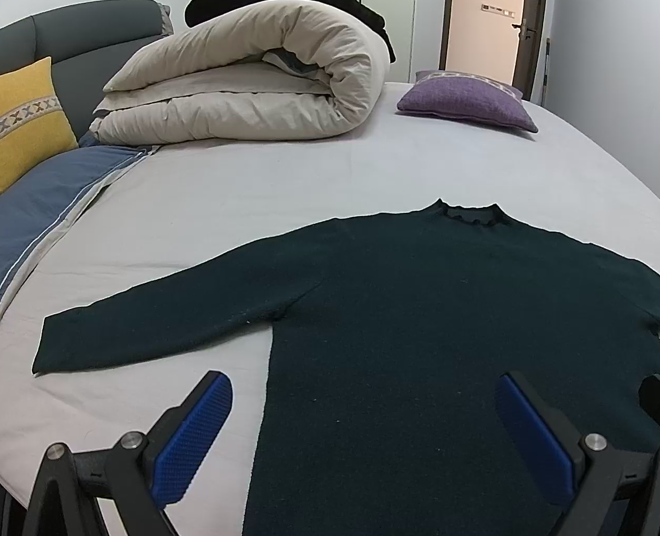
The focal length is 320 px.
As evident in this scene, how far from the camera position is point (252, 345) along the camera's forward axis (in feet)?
0.814

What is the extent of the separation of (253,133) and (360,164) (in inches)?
9.43

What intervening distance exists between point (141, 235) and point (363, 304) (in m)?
0.316

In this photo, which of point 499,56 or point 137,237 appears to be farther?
point 499,56

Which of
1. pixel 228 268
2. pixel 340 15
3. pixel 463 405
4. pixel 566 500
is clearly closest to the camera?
pixel 566 500

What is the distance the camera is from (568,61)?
4.163 feet

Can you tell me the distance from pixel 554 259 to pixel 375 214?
0.219 metres

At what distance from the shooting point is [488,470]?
0.156m

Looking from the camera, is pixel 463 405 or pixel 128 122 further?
pixel 128 122

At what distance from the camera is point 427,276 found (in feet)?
0.949

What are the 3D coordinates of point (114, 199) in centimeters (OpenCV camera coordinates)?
(-39.3, -12.6, 47.5)

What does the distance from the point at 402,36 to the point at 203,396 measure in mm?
1942

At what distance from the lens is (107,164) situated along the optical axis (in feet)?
1.814

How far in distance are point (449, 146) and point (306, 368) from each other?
513 mm

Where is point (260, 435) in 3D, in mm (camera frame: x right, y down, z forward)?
(-47, 106, 183)

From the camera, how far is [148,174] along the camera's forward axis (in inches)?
21.03

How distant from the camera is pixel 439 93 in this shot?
0.666 metres

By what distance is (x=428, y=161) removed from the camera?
496 millimetres

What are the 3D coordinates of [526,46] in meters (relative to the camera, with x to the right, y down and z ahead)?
(1.136, -1.367, 1.313)

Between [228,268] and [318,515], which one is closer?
[318,515]

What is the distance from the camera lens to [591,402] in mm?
174

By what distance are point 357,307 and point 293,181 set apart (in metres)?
0.258

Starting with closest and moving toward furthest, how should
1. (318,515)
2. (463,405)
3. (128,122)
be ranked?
(318,515) < (463,405) < (128,122)
